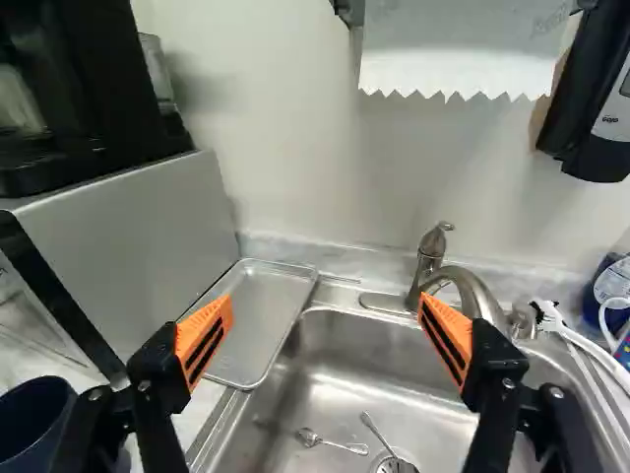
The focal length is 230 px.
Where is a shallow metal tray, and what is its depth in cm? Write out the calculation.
Location: (270, 293)
Opposite edges: (207, 378), (270, 262)
Span in pixels = sqrt((270 - 207)^2 + (378 - 262)^2) = 132 px
Physical span: about 31.8 cm
Depth = focal length * physical span / span in pixels = 230 * 31.8 / 132 = 55.4 cm
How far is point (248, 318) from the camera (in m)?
0.52
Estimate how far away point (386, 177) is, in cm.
51.6
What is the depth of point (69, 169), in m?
0.30
